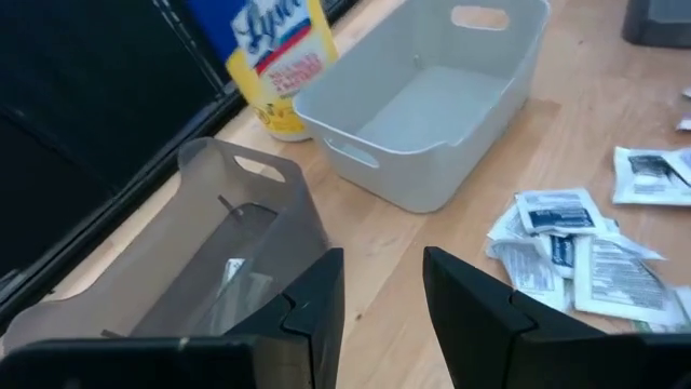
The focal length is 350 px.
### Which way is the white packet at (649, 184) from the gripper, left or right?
Right, as far as I can tell.

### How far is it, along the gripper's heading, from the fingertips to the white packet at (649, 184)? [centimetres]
Roughly 12.9cm ahead of the tips.

